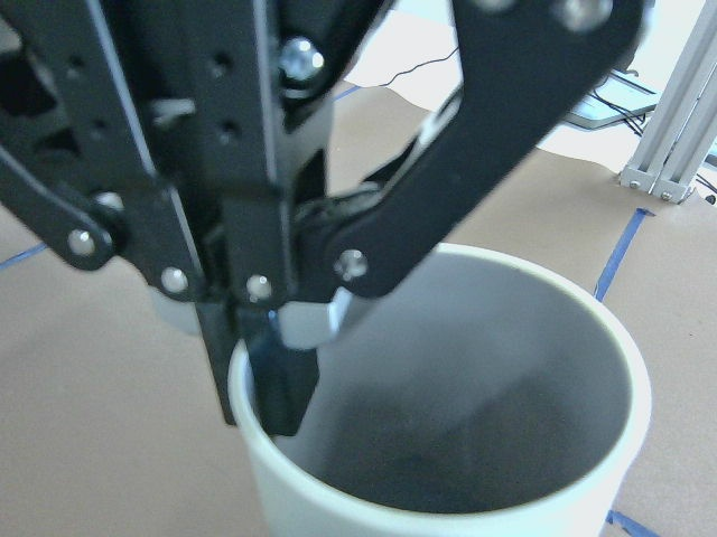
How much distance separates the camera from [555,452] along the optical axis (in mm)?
137

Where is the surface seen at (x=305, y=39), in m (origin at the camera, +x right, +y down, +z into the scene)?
(-0.009, -0.036, 0.082)

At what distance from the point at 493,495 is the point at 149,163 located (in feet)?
0.48

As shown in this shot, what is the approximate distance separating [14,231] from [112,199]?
42.5 cm

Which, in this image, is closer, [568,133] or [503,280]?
[503,280]

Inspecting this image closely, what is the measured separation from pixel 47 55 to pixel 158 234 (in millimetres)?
36

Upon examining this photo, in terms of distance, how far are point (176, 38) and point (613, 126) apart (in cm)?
97.5

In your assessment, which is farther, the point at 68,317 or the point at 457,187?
the point at 68,317

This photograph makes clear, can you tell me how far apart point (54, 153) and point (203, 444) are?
253 millimetres

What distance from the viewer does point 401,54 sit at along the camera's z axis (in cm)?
113.1

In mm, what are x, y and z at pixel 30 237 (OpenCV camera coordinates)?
(-284, -25, 445)

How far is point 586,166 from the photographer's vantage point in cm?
60.3

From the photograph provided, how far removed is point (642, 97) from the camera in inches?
37.33

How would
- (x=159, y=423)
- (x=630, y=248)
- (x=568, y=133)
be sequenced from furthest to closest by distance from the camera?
(x=568, y=133) → (x=630, y=248) → (x=159, y=423)

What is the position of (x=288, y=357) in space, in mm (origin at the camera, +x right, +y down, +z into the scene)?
(-16, 20, 115)

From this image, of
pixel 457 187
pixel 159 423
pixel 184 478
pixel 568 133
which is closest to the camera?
pixel 457 187

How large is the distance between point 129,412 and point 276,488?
0.888 ft

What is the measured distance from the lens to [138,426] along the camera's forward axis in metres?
0.32

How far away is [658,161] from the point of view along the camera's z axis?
0.53 meters

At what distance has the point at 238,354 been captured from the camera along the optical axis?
11.2 centimetres

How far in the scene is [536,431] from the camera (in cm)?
14.4

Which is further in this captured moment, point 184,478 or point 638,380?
point 184,478

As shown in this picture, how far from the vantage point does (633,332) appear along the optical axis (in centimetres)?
41.1
